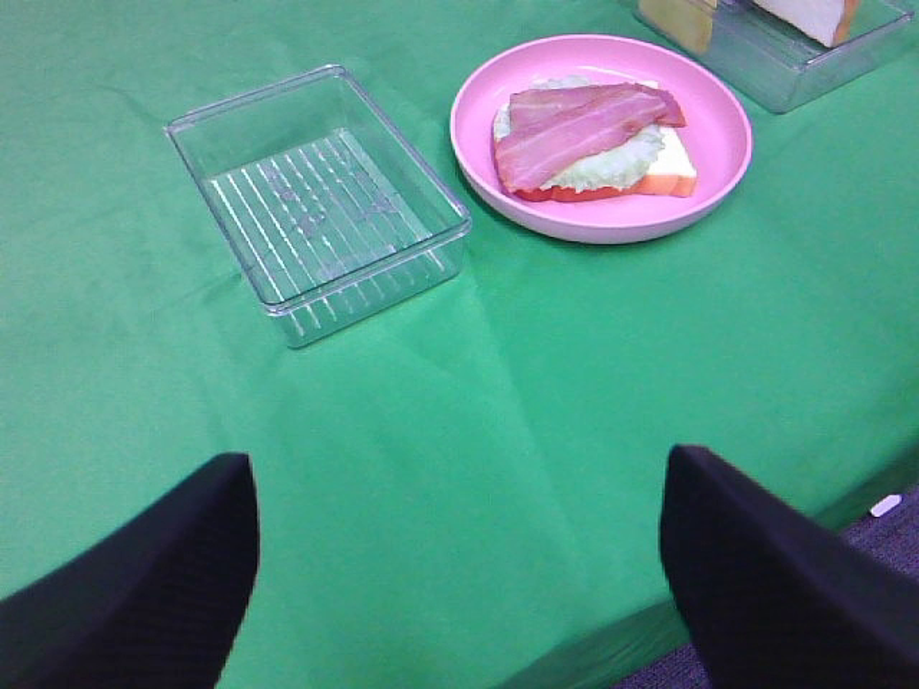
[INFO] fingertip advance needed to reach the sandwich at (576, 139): 39.8 centimeters
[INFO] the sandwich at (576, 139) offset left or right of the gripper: right 8.8 centimeters
